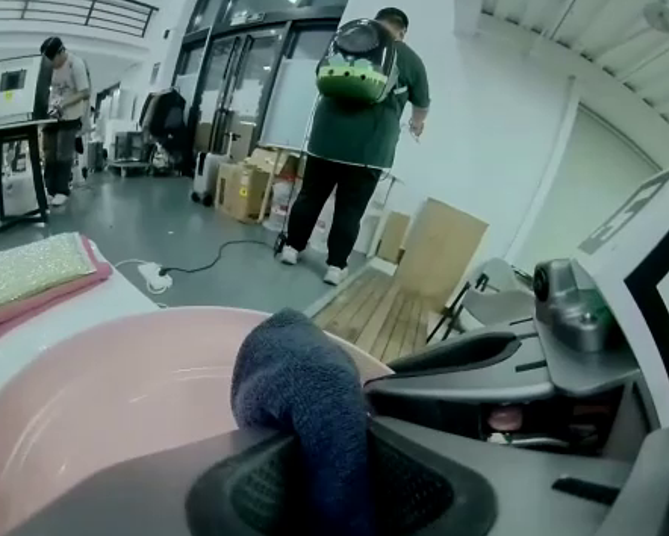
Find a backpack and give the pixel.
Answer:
(357, 65)

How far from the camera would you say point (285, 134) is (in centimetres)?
287.9

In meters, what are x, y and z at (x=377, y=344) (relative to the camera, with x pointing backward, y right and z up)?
(-1.315, 0.262, -0.455)

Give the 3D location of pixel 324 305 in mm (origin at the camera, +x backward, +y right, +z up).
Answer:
(-1357, -59, -220)

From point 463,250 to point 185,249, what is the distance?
2.263m

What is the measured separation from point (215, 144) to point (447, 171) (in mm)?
3375

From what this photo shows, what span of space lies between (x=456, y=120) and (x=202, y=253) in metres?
2.383

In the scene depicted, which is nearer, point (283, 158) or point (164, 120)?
point (283, 158)

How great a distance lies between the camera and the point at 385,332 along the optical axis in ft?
4.813

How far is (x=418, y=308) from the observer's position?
201.3 centimetres

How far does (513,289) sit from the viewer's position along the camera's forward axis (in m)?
0.948

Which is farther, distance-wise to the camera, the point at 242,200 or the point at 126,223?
the point at 242,200

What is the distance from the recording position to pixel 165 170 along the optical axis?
3.393 meters

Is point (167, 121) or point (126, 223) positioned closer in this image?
point (126, 223)

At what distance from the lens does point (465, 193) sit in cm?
199.6

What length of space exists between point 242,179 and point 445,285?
214.7 centimetres

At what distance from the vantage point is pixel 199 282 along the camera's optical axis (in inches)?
40.87

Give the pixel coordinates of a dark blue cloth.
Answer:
[304, 420]

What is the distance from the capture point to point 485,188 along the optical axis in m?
1.919
